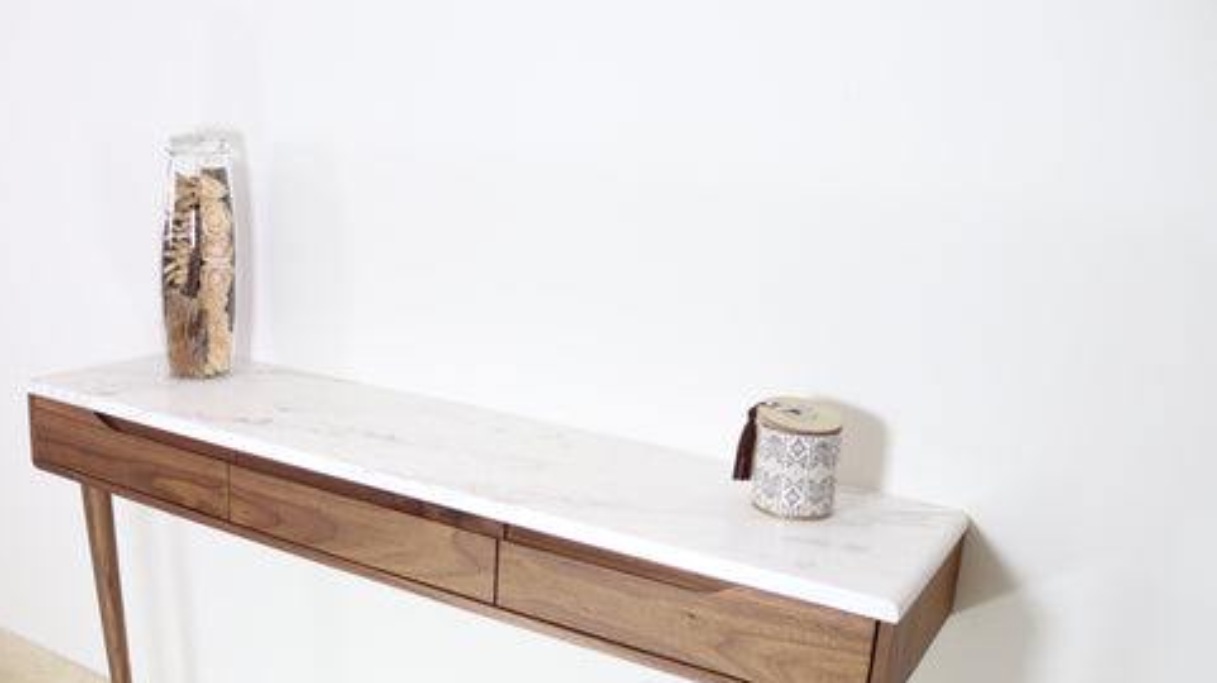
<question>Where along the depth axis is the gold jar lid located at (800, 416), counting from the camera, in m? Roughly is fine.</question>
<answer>approx. 1.77 meters</answer>
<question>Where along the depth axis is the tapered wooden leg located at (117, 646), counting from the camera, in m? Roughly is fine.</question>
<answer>approx. 2.38 meters</answer>
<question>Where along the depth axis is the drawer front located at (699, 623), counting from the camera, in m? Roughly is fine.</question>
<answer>approx. 1.69 meters</answer>
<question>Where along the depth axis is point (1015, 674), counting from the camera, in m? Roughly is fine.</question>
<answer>approx. 1.85 meters</answer>
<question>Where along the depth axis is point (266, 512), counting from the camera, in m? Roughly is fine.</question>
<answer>approx. 1.99 meters</answer>
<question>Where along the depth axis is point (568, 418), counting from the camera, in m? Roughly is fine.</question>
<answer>approx. 2.09 meters</answer>
